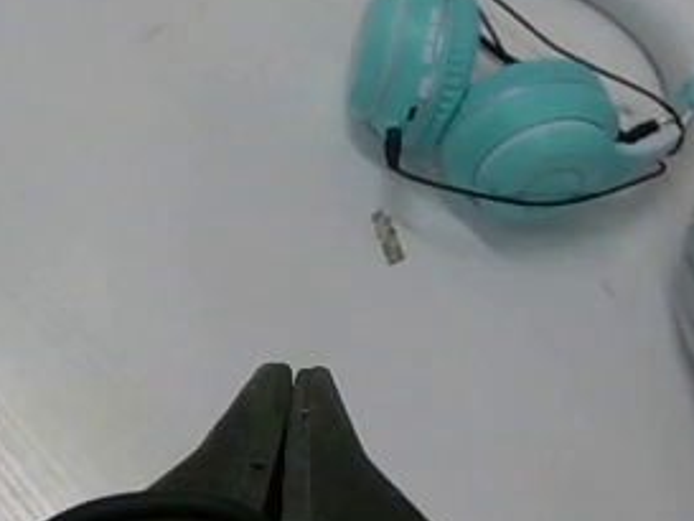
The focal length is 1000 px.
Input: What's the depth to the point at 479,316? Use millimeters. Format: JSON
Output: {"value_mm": 487}
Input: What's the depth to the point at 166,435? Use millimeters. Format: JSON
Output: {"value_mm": 435}
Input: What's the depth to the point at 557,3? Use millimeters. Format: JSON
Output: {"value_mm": 593}
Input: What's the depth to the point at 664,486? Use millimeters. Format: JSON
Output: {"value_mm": 458}
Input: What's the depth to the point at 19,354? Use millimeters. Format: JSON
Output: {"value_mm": 442}
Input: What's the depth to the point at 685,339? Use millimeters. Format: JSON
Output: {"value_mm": 477}
